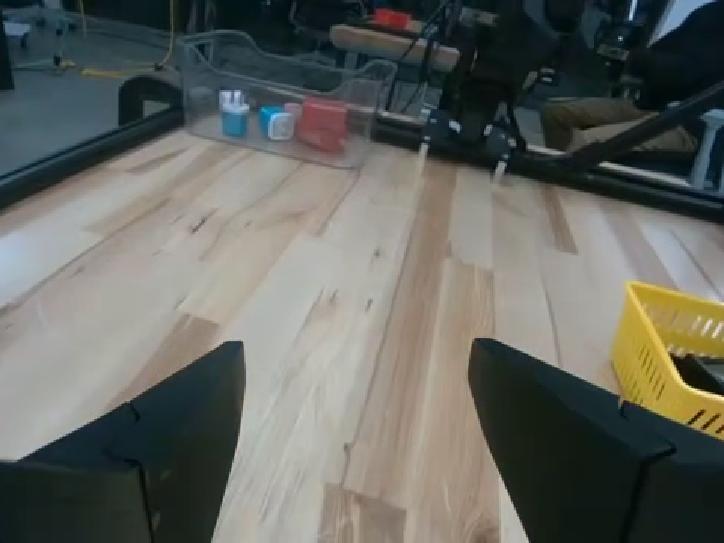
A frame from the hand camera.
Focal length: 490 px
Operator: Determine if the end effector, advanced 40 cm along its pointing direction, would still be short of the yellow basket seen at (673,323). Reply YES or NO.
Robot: NO.
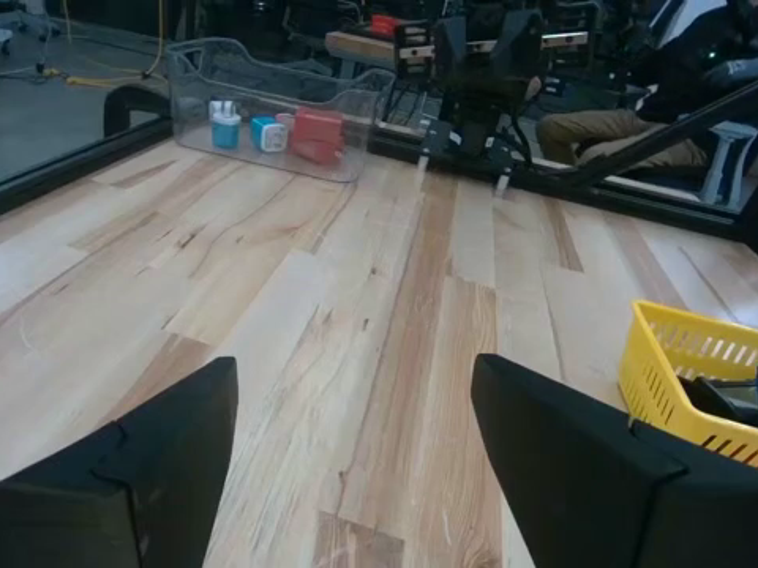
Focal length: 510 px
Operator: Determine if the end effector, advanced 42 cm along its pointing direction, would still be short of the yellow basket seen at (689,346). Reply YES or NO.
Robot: NO.
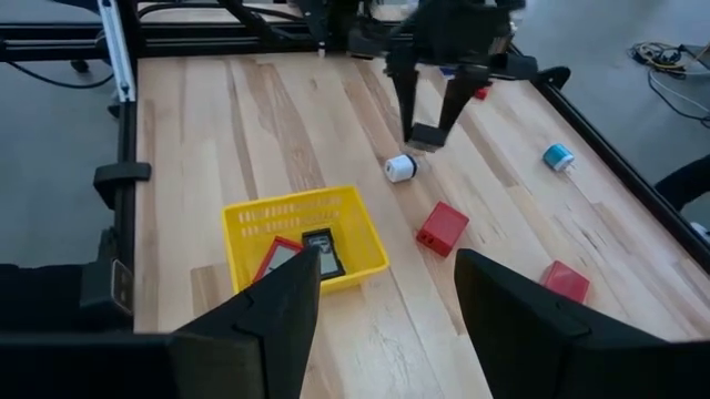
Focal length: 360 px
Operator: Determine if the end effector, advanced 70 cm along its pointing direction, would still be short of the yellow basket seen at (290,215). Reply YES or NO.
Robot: NO.
